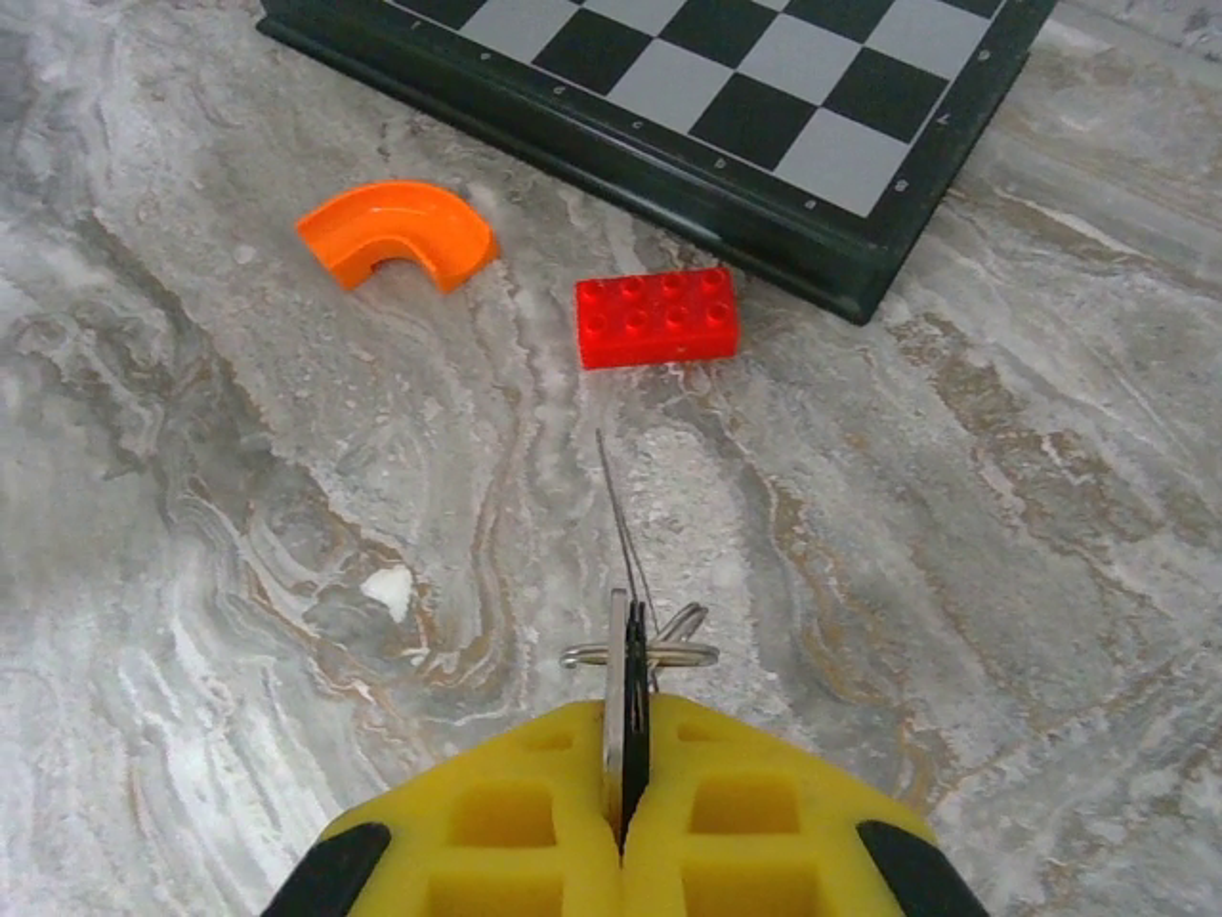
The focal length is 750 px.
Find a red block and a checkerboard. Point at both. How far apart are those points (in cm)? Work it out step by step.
Red block: pixel (646, 319), depth ≈ 29.1 cm
Checkerboard: pixel (795, 134), depth ≈ 29.9 cm
Offset in the image plane ≈ 9.7 cm
Depth offset = 29.9 − 29.1 = 0.8 cm
Total distance = √(offset in the image plane² + depth offset²) = √(9.7² + 0.8²) = 9.7 cm
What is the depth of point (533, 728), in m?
0.08
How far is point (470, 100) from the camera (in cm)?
34.3
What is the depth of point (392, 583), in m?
0.28
